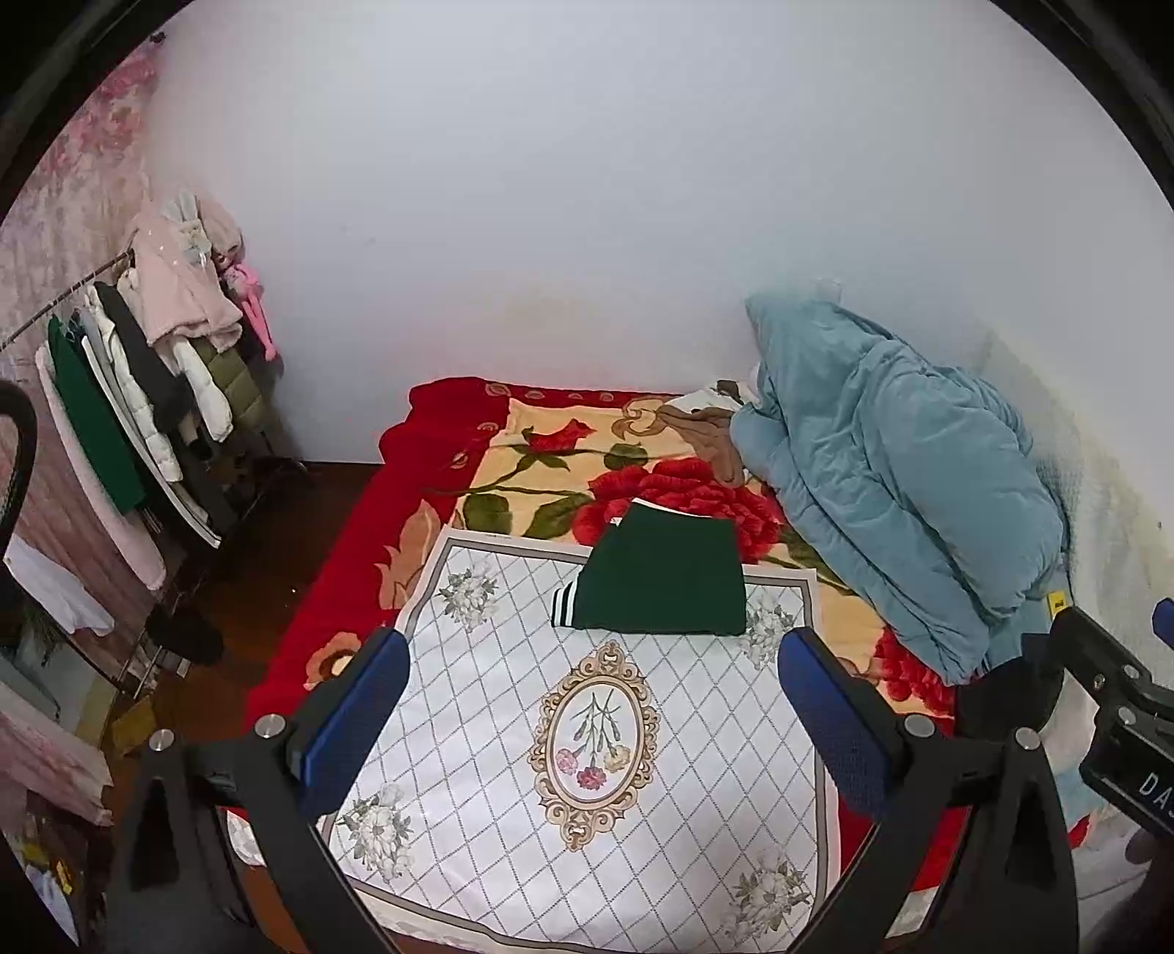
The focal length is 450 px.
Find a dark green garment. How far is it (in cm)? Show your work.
Pixel: (662, 571)
Endpoints: (584, 565), (741, 569)
Apparent size = √((741 − 584)² + (569 − 565)²) = 157 px
Physical size ≈ 33.0 cm
Depth = focal length × physical size ÷ apparent size = 450 × 33.0 ÷ 157 = 94.6 cm
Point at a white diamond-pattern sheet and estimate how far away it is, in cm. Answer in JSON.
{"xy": [572, 789], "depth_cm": 60.6}
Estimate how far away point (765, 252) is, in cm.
104.4
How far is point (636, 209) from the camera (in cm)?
102.3
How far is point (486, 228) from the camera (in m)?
1.104
